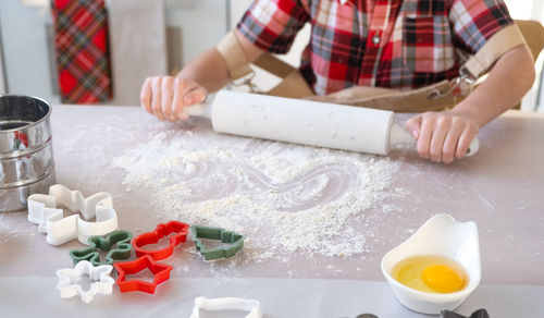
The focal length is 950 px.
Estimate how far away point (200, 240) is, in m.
0.96
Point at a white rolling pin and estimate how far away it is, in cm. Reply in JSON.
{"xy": [306, 123], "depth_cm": 117.7}
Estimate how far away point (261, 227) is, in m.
0.99
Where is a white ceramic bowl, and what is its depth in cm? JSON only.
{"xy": [440, 245], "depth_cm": 91.0}
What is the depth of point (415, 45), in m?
1.35
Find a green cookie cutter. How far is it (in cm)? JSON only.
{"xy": [107, 247], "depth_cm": 95.1}
